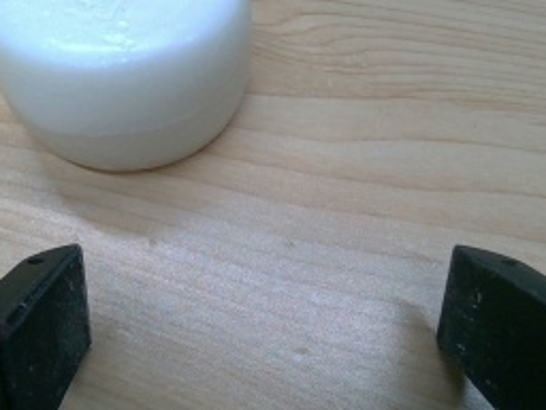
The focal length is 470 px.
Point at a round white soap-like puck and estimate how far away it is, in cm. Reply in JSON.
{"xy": [120, 71], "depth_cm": 9.6}
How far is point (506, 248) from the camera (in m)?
0.114
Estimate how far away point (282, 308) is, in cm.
10.6
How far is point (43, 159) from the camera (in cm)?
12.6
